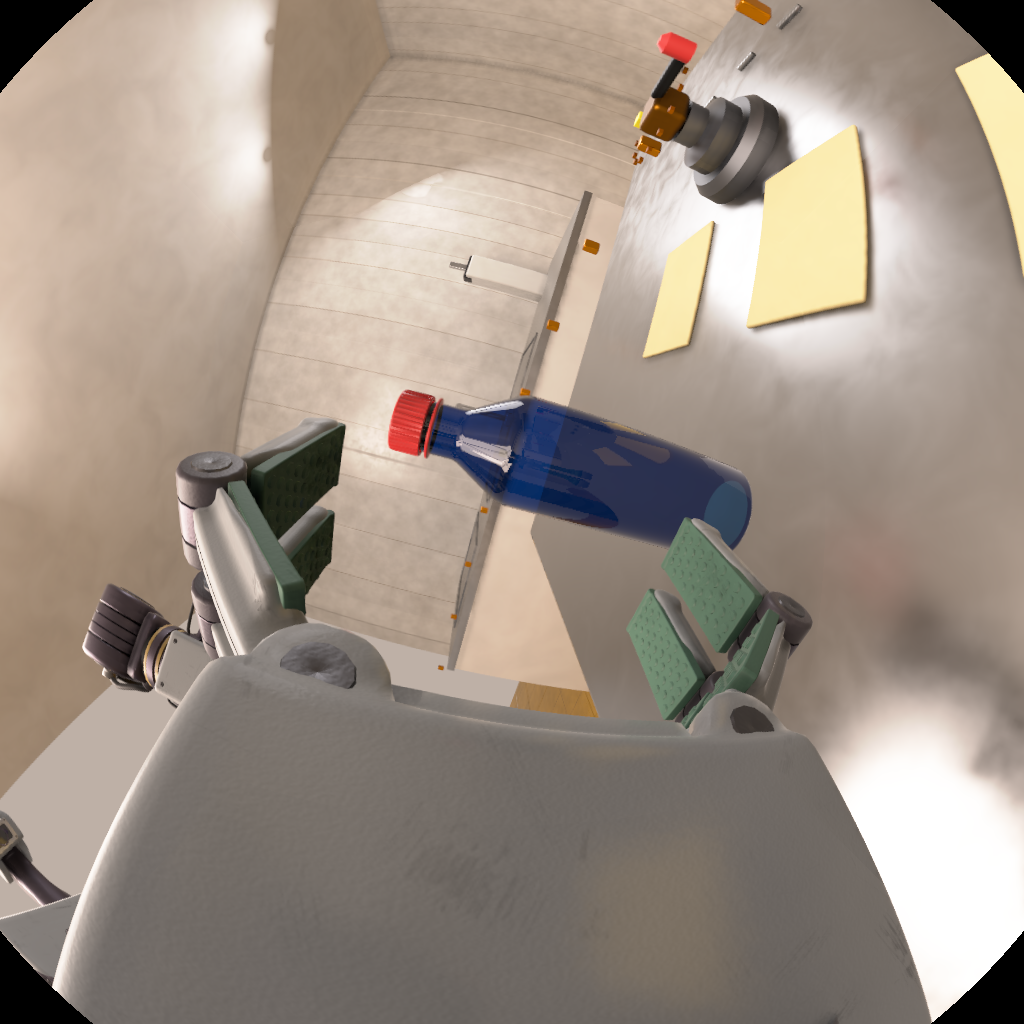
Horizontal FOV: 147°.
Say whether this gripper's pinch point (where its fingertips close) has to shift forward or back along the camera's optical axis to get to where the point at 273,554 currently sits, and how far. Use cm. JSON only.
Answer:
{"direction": "back", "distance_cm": 7.9}

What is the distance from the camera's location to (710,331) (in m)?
0.309

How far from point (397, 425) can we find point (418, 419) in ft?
0.039

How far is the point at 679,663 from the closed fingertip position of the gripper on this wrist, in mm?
68

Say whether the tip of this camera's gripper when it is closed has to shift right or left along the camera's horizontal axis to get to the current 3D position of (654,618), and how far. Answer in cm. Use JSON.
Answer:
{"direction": "right", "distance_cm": 5.2}

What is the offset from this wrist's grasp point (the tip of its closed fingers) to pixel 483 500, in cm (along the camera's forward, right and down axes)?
(241.2, -17.9, -8.3)

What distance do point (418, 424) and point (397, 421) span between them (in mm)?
12

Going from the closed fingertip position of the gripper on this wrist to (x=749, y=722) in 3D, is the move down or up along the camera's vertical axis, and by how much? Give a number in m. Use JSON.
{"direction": "down", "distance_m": 0.020}

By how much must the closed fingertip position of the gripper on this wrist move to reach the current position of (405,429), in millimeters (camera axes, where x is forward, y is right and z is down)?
(76, -54, -53)

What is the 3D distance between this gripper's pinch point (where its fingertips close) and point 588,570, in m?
0.378

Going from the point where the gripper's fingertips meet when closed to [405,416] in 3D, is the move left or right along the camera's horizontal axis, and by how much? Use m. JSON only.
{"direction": "left", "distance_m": 0.054}

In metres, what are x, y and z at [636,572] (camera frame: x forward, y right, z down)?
(0.360, 0.117, 0.057)

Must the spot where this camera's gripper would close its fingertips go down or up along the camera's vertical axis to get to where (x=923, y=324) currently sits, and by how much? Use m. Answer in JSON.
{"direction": "up", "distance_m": 0.096}

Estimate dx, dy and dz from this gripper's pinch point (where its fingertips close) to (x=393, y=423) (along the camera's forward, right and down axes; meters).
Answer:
(0.075, -0.061, -0.057)

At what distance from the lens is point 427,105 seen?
208.3 cm

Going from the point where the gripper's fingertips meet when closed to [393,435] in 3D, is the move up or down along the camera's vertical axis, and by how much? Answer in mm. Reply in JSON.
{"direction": "up", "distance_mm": 51}

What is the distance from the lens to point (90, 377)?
1.056 metres

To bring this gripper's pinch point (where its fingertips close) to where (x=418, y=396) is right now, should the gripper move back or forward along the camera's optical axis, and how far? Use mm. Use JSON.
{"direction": "forward", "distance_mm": 80}

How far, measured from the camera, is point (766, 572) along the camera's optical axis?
0.194 meters

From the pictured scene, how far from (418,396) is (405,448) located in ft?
0.098
